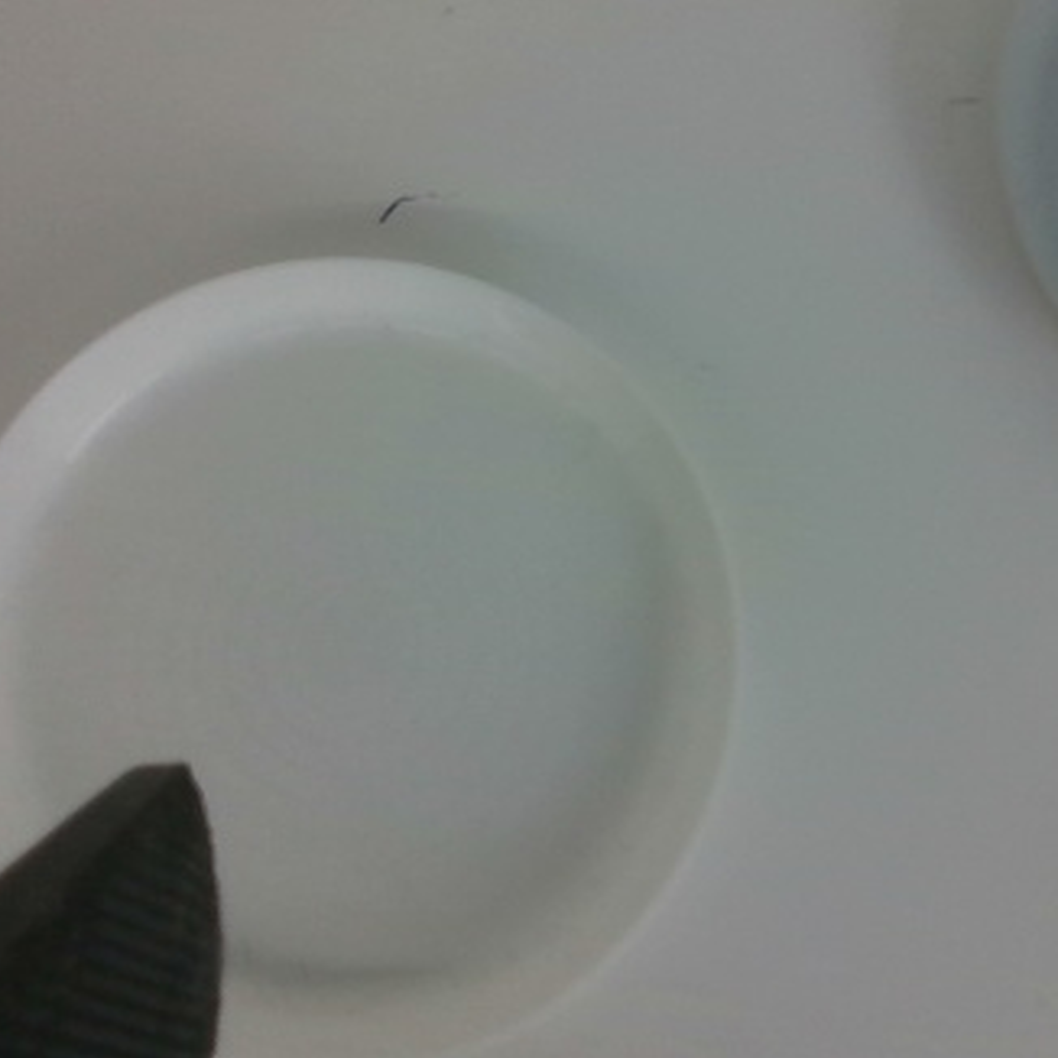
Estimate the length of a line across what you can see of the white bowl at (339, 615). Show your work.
True size ≈ 19.0 cm
Edges: (16, 416), (665, 882)
Size in the image = √((665 - 16)² + (882 - 416)²) = 799 px
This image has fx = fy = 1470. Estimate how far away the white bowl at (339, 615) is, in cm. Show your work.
Depth = focal length · true size / size in the image = 1470 · 19.0 / 799 = 35.0 cm
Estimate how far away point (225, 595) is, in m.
0.36
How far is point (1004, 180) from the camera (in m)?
0.38
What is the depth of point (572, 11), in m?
0.40
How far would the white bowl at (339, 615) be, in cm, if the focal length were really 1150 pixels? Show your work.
Depth = focal length · true size / size in the image = 1150 · 19.0 / 799 = 27.3 cm
